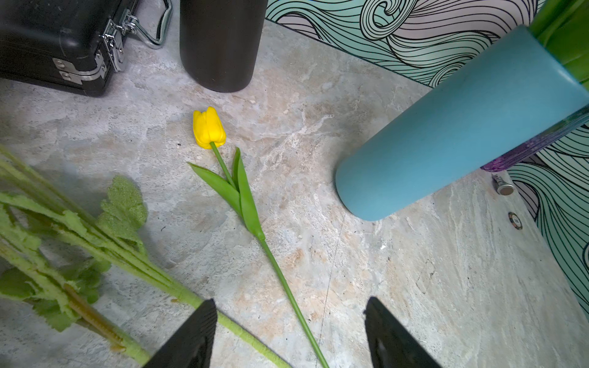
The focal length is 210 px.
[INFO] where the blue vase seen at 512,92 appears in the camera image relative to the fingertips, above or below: above
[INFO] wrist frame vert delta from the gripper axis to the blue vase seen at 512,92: up: 78 millimeters
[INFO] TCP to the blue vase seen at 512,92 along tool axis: 99 millimeters
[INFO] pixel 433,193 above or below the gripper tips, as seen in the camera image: above
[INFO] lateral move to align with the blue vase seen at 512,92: right: 160 millimeters
